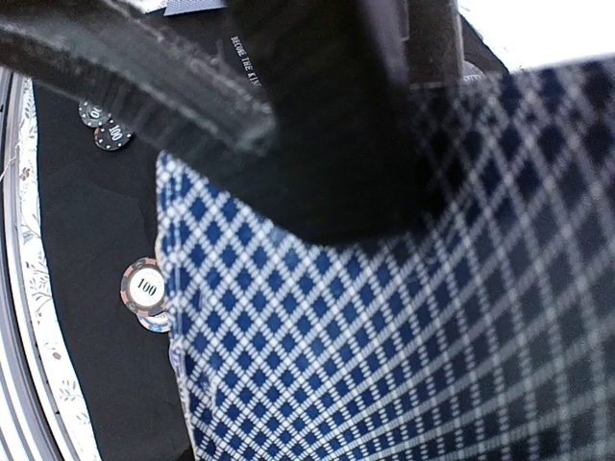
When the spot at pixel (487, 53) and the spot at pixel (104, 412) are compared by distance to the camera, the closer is the spot at pixel (104, 412).
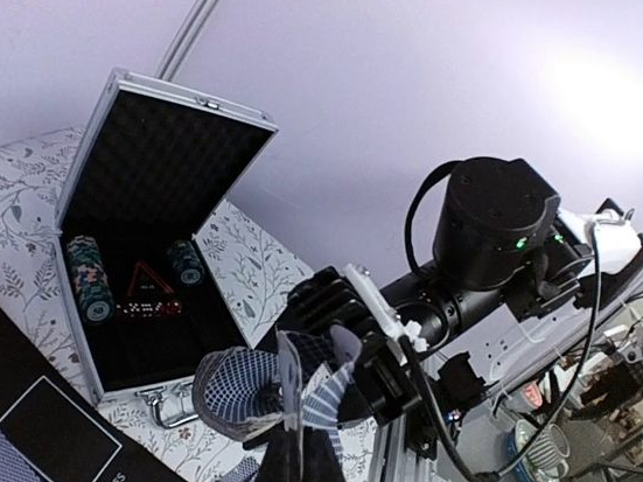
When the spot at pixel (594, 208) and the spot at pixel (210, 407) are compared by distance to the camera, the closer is the spot at pixel (210, 407).
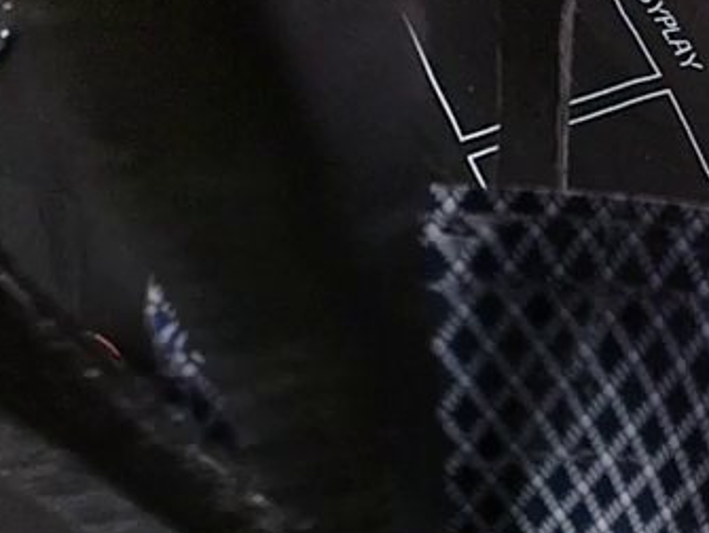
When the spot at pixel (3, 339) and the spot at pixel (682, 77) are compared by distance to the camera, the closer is the spot at pixel (3, 339).
